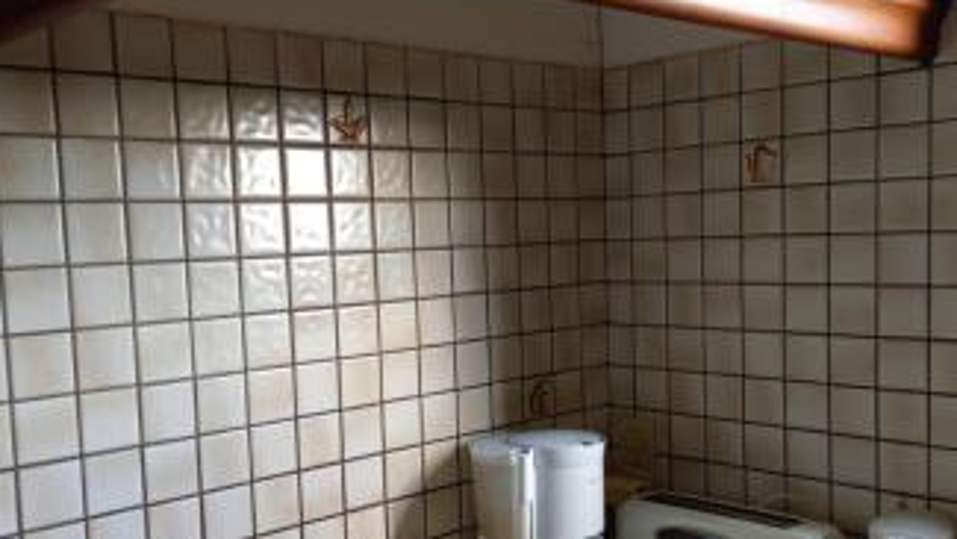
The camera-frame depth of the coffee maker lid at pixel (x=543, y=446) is 2.1 meters.
